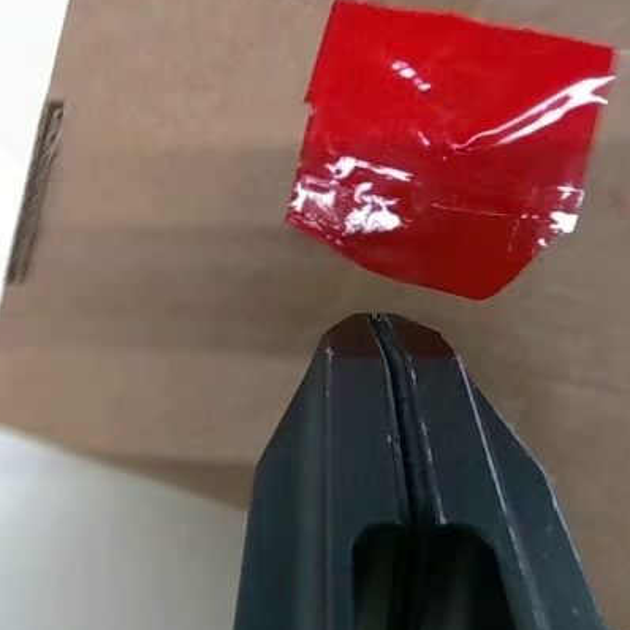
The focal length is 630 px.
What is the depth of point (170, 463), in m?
0.10
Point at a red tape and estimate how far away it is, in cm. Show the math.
Location: (450, 166)
Edge pixels: (306, 122), (583, 182)
Span in pixels = sqrt((583 - 306)^2 + (182 - 122)^2) = 283 px
Real span ≈ 4.3 cm
Distance from the camera = focal length * real span / span in pixels = 630 * 4.3 / 283 = 9.6 cm
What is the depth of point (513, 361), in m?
0.10
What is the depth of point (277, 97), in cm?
9.8
